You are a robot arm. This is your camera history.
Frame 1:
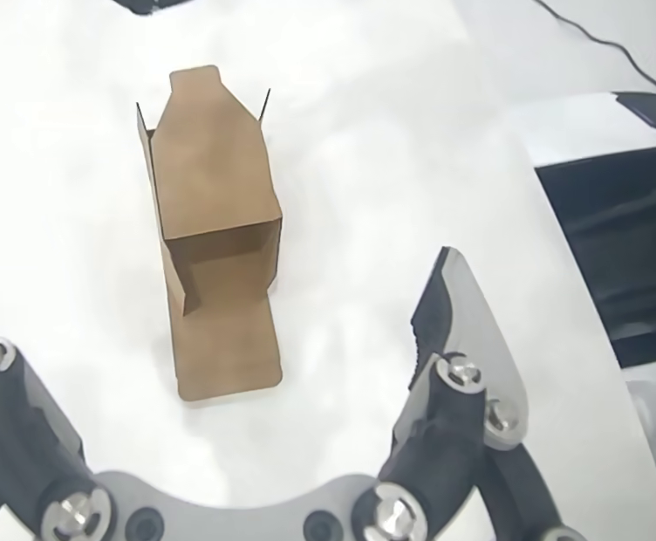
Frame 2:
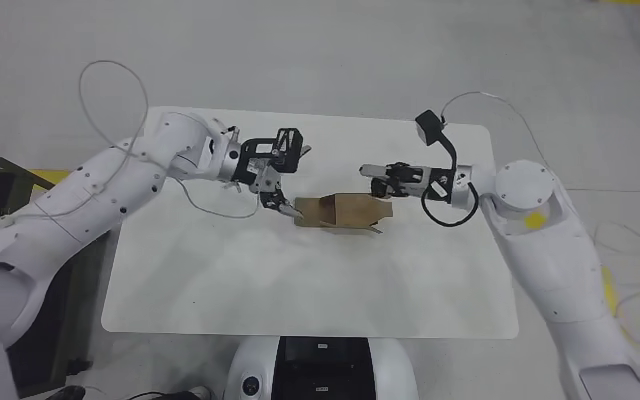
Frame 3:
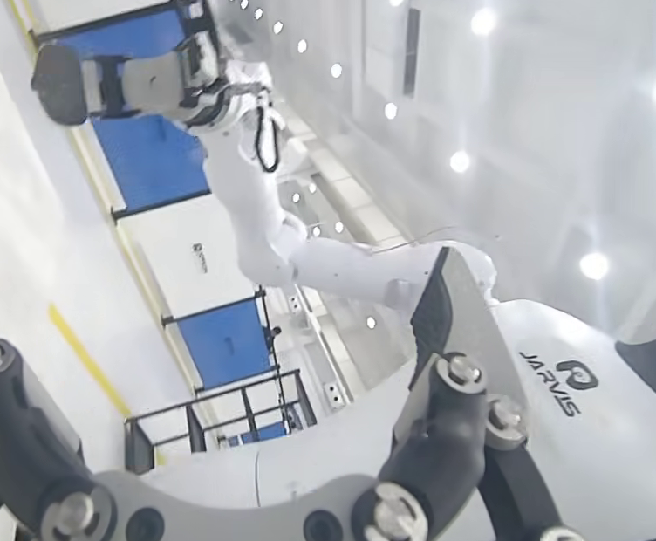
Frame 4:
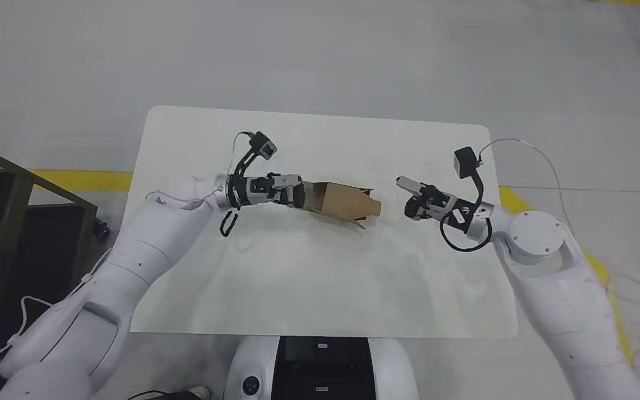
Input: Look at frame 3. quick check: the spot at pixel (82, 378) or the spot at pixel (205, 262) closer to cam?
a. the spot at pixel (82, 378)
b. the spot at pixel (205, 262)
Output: a.
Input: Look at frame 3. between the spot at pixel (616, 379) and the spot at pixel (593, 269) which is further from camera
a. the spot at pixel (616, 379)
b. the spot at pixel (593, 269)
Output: b.
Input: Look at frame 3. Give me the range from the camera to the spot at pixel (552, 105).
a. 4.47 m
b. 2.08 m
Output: a.
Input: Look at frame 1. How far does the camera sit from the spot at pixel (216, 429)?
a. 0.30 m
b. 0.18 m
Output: a.
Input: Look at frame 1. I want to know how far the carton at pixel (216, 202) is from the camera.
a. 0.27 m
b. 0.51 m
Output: a.
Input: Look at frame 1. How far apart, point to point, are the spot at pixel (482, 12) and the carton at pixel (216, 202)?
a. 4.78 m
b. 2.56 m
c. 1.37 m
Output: c.
